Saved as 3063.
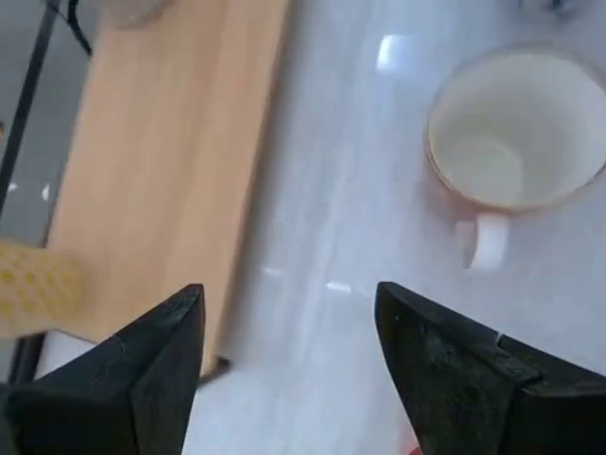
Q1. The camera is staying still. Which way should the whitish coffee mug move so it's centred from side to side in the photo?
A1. left

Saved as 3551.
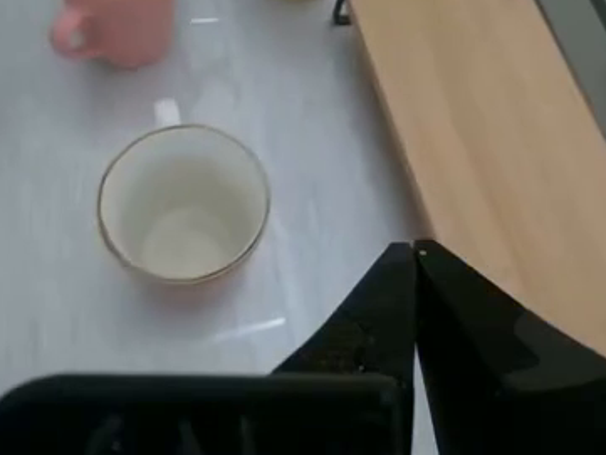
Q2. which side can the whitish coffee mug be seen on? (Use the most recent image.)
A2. left

